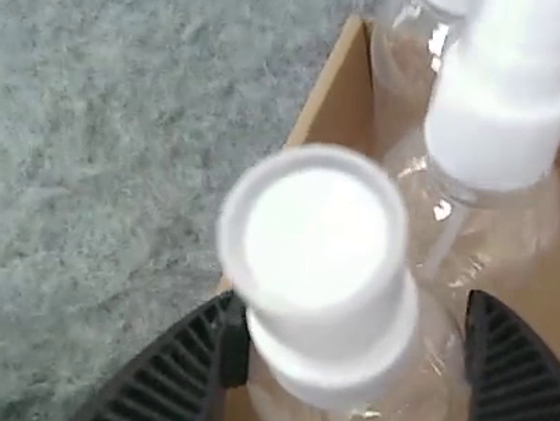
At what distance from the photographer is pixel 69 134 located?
27.9cm

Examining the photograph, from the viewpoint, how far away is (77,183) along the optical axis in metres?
0.270

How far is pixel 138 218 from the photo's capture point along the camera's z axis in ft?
0.847

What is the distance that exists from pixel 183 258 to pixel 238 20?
0.357 ft

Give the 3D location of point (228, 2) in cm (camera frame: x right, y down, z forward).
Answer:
(-2.3, -9.3, 28.5)

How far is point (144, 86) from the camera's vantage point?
0.913 ft

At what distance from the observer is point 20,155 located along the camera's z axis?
28.0cm

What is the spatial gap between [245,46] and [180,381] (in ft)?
0.640

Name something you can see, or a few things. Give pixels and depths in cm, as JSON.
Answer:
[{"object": "cardboard box", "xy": [324, 105], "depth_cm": 21.3}]

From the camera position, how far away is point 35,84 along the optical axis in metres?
0.291

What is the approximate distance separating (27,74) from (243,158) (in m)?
0.113

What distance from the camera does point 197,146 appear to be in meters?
0.262

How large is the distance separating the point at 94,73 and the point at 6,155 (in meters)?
0.051

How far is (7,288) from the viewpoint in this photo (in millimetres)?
259

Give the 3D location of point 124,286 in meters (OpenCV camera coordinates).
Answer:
(-0.059, 0.029, 0.249)
